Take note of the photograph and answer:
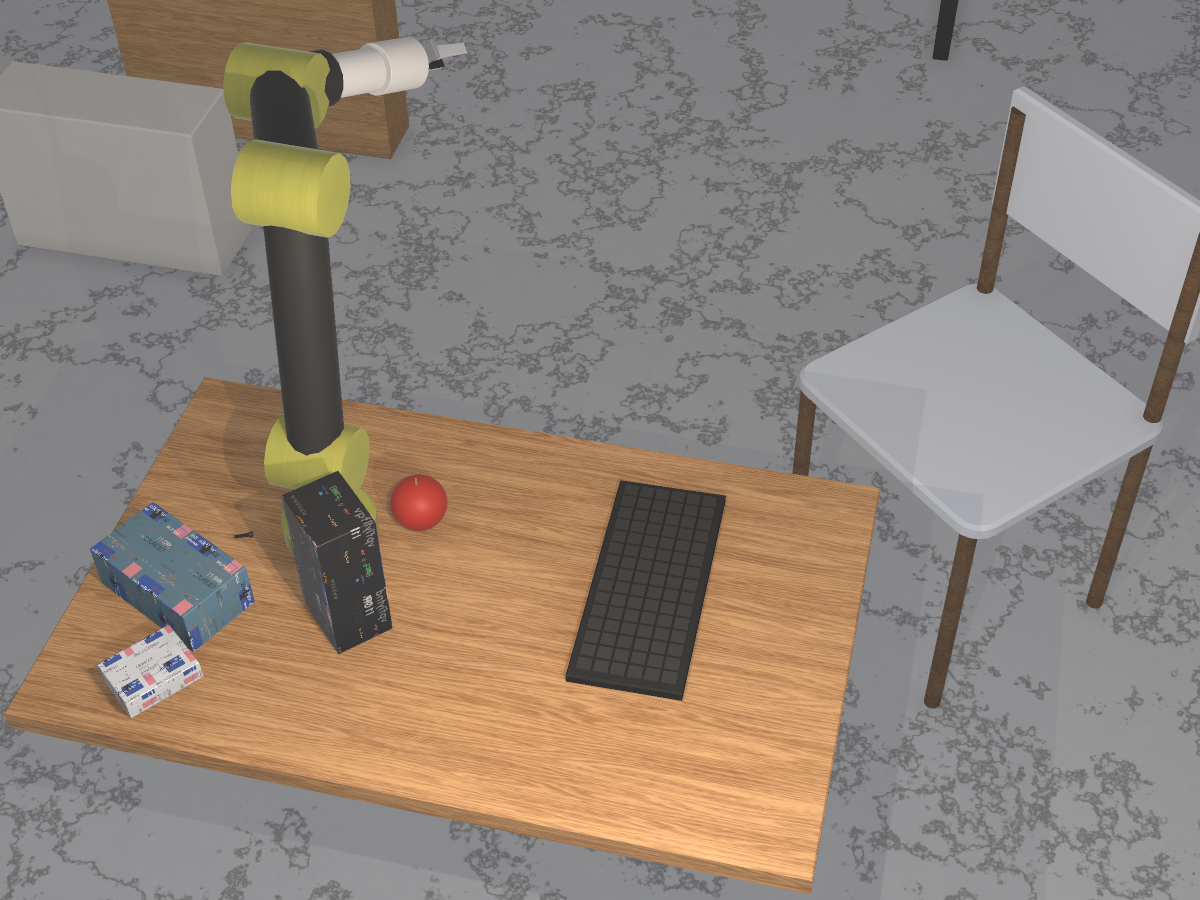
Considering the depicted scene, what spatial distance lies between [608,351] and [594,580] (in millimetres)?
1553

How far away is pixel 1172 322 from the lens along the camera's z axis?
2.487m

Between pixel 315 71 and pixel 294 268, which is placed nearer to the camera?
pixel 294 268

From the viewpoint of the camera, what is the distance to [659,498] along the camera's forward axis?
6.582 ft

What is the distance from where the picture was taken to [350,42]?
3.700 m

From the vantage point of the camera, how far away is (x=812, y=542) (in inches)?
77.82

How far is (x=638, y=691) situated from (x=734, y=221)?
207.6cm

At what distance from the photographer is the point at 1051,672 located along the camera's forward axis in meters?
2.850

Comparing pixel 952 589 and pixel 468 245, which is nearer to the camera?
pixel 952 589

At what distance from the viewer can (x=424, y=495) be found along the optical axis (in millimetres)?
1957

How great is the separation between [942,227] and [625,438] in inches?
37.93

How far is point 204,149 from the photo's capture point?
11.232 ft

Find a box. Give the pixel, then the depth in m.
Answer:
(150, 671), 1.823 m

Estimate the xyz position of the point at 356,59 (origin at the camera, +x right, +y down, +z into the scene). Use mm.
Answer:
(-283, -454, 1942)

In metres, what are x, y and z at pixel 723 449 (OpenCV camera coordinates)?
(0.239, -0.001, 3.233)

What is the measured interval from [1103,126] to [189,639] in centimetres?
285.4

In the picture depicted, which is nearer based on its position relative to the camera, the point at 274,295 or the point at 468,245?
the point at 274,295

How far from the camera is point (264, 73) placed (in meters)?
1.840
